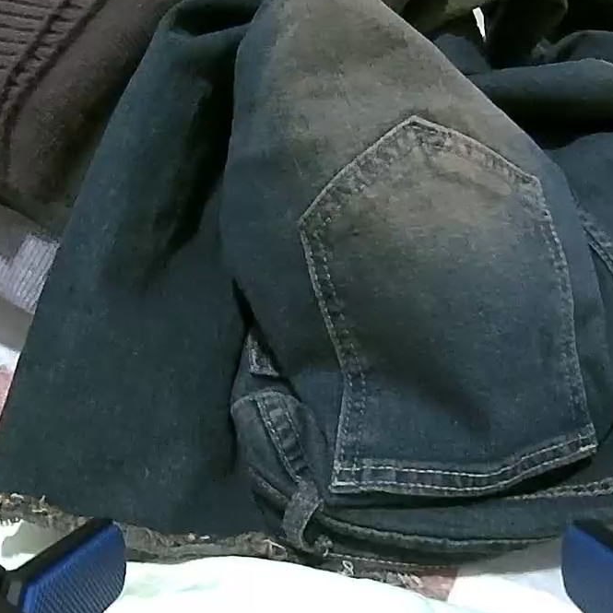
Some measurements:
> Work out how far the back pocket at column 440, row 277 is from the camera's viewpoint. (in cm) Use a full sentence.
Relative to the camera, the back pocket at column 440, row 277 sits at a depth of 25.5 centimeters.
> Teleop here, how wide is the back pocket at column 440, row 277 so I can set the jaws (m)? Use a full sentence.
The width of the back pocket at column 440, row 277 is 0.105 meters.
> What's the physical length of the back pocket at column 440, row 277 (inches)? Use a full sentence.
The length of the back pocket at column 440, row 277 is about 5.8 inches.
